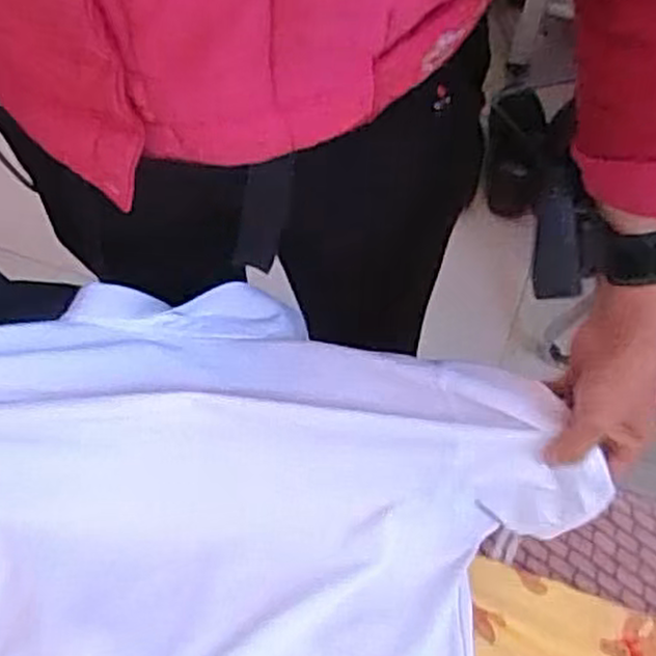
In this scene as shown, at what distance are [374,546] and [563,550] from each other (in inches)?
7.99

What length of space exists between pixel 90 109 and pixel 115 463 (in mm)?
286

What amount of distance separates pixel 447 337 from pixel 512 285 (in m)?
0.15

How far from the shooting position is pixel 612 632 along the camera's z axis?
2.150 feet

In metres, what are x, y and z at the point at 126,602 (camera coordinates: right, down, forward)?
(-0.159, 0.218, 0.540)

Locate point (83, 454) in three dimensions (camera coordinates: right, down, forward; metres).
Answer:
(-0.198, 0.105, 0.570)

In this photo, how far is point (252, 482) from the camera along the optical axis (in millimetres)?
592

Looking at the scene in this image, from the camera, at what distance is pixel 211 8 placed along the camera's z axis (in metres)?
0.29

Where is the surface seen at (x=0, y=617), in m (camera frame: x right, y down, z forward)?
(-0.260, 0.230, 0.533)

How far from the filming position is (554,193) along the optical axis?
0.52 metres

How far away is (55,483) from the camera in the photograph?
0.56 metres

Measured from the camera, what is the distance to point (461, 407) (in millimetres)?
587

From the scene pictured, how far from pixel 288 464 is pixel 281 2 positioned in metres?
0.38

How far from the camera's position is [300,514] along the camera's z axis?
1.944 ft

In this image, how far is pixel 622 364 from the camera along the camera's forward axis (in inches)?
20.87

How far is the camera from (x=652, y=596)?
67.3 cm
